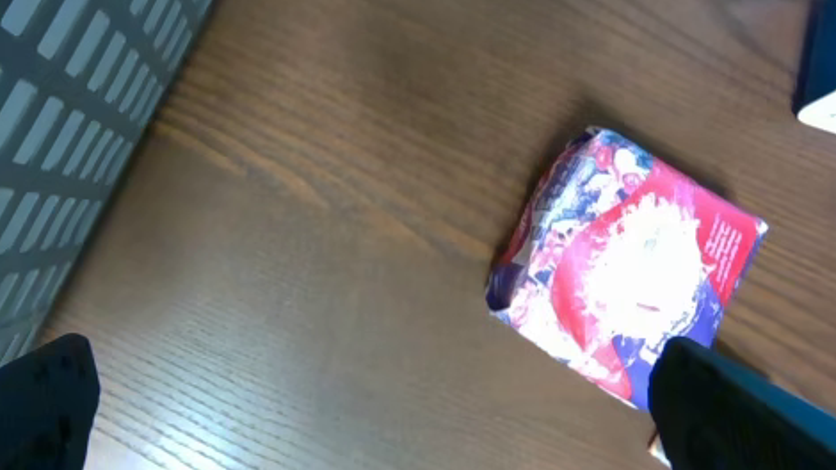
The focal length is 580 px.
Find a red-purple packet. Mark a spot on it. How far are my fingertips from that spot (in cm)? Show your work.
Where the fingertips would meet: at (366, 369), depth ≈ 9.5 cm
Red-purple packet: at (619, 269), depth ≈ 32.2 cm
Forward = object depth − fingertip depth = 32.2 − 9.5 = 22.7 cm
Right of the fingertips ≈ 13.9 cm
Down from the fingertips ≈ 2.5 cm
Total distance = √(forward² + right² + down²) = √(22.7² + 13.9² + 2.5²) = 26.7 cm
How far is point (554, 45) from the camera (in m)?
0.409
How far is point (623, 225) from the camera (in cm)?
32.6
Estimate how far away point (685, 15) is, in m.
0.420
